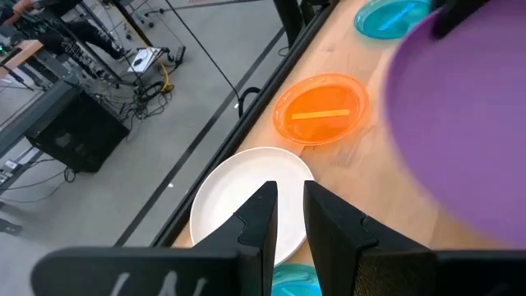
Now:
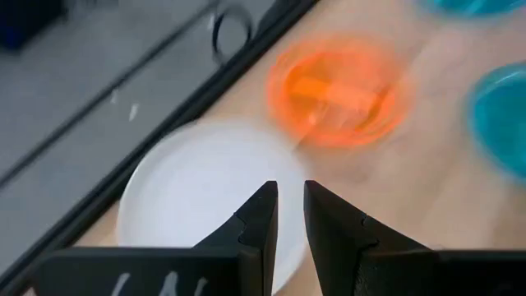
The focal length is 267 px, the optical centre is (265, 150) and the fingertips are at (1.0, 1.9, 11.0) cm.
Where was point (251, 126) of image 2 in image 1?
[266, 148]
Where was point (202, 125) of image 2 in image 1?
[233, 157]
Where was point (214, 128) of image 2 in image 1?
[242, 157]
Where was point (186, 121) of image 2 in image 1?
[222, 160]
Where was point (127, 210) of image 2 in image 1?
[195, 221]
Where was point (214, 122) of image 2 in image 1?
[242, 153]
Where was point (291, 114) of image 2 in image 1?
[292, 134]
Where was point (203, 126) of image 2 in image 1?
[234, 158]
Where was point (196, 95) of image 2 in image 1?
[225, 142]
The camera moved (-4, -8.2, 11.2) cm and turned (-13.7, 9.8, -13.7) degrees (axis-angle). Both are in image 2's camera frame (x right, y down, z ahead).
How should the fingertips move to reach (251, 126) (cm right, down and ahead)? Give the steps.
Match in image 1: (266, 148)
Lens distortion: small
Corrected for the turn = (266, 148) rotated by (13.7, -9.8, 13.7) degrees = (228, 77)
Parallax in y = 77 - 126 = -49 px
Pixels from centre = 77 - 150 = -73 px
Depth = (focal length × move down - pixels from centre × move ahead) / parallax = (267 × (-8.2) - (-73) × 11.2) / (-49) = (-2189.4 - (-817.6)) / (-49) = -1371.8 / (-49) = 28.0 cm
Right of the camera = (x - centre x) × depth / focal length = (251 - 265) × 28.0 / 267 = -1.5 cm
Down from the camera = (y - centre y) × depth / focal length = (126 - 150) × 28.0 / 267 = -2.5 cm
Offset = (right, down, depth) - fingertips = (-1.5, -2.5, 28.0) - (1.0, 1.9, 11.0) = (-2.5, -4.4, 17.0) cm
Would the fingertips close on that exact spot? no
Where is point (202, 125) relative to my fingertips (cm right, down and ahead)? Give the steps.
Match in image 1: (233, 157)
Lens distortion: small
Corrected for the turn = (233, 157) rotated by (13.7, -9.8, 13.7) degrees = (191, 78)
Parallax in y = 78 - 125 = -47 px
Pixels from centre = 78 - 150 = -72 px
Depth = (focal length × move down - pixels from centre × move ahead) / parallax = (267 × (-8.2) - (-72) × 11.2) / (-47) = (-2189.4 - (-806.4)) / (-47) = -1383 / (-47) = 29.4 cm
Right of the camera = (x - centre x) × depth / focal length = (202 - 265) × 29.4 / 267 = -6.9 cm
Down from the camera = (y - centre y) × depth / focal length = (125 - 150) × 29.4 / 267 = -2.8 cm
Offset = (right, down, depth) - fingertips = (-6.9, -2.8, 29.4) - (1.0, 1.9, 11.0) = (-7.9, -4.7, 18.4) cm
Would the fingertips close on that exact spot? no
